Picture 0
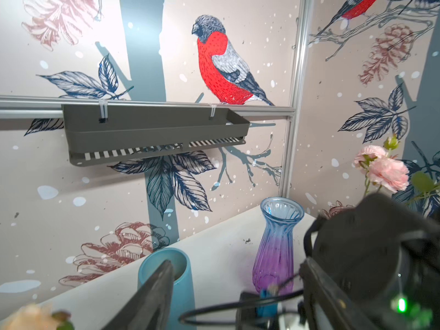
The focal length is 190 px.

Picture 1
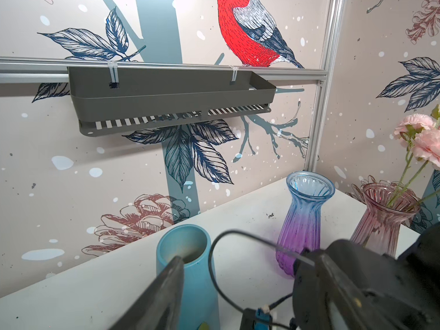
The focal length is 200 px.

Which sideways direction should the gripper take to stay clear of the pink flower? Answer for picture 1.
left
